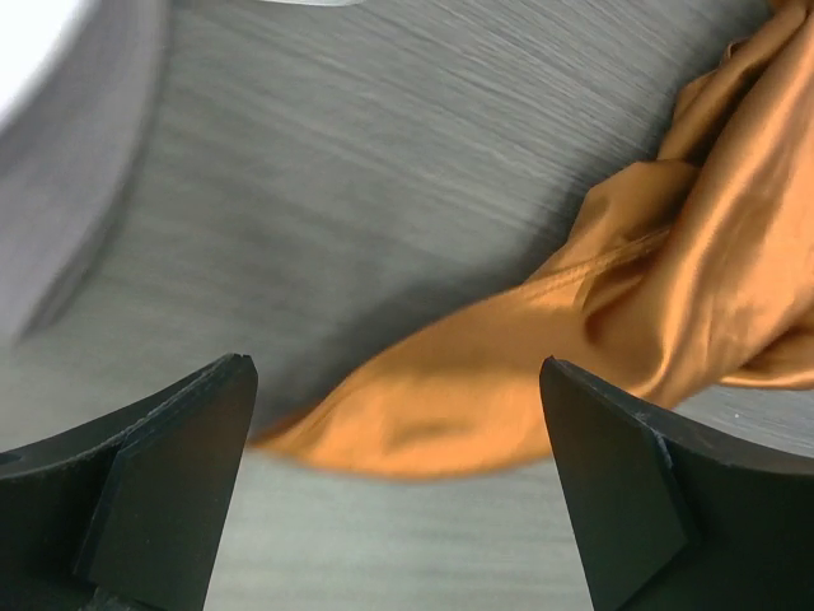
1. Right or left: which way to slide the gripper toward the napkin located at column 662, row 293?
Right
